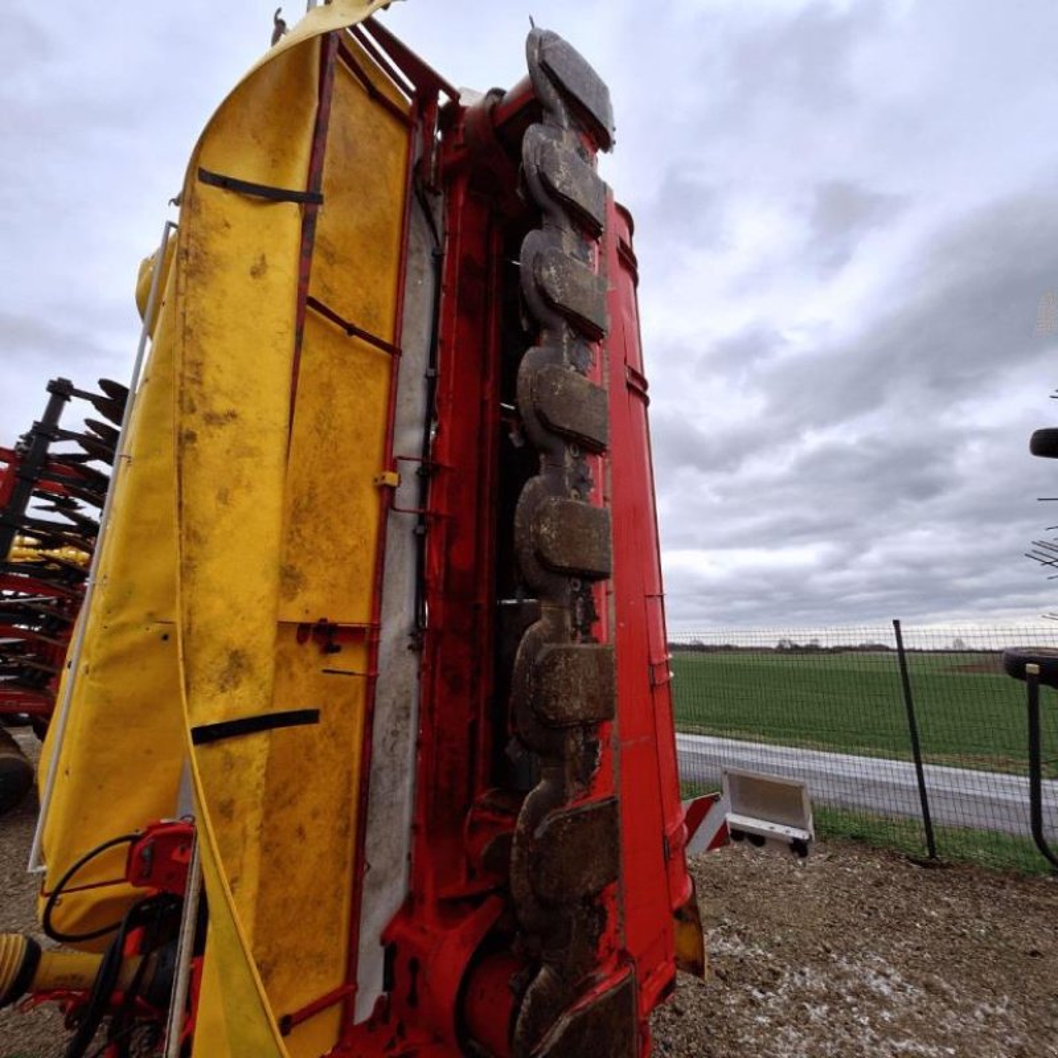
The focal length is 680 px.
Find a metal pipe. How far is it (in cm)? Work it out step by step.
Position in the image: (95, 560)
Edge pixels: (32, 872), (169, 221)
Apparent span = √((169 − 32)² + (872 − 221)²) = 665 px
True span ≈ 200.2 cm
Depth = focal length × true span / apparent span = 680 × 200.2 / 665 = 204.7 cm
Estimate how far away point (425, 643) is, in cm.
200.0
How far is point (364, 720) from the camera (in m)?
1.870
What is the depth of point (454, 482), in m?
2.077
